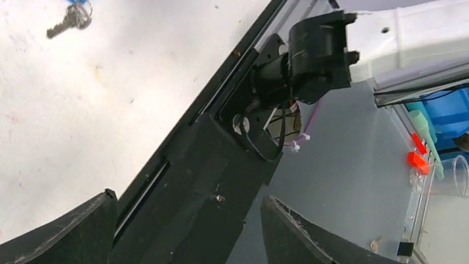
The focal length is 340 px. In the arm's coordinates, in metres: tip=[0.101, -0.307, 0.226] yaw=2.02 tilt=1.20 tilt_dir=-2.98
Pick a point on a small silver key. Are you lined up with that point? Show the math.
Small silver key: pixel (76, 18)
Going straight down, the gripper lands at: (61, 217)
Offset right in the picture ≈ -0.007 m (as if seen from straight overhead; perspective puts the point's pixel right of the landing spot)
Offset up in the picture ≈ 0.203 m
Picture right, in the arm's axes = (cos(yaw), sin(yaw)) = (cos(2.02), sin(2.02)) = (-0.434, 0.901)
Picture up, in the arm's axes = (-sin(yaw), cos(yaw)) = (-0.901, -0.434)
Move = offset right * picture right + offset up * picture up = -0.007 * (-0.434, 0.901) + 0.203 * (-0.901, -0.434) = (-0.180, -0.094) m
Target = tip + move = (0.101, -0.307) + (-0.180, -0.094) = (-0.079, -0.401) m
Length of the move = sqrt((-0.180)^2 + (-0.094)^2) = 0.203 m
Lined up (within 0.02 m)? 0.203 >= 0.02, so no
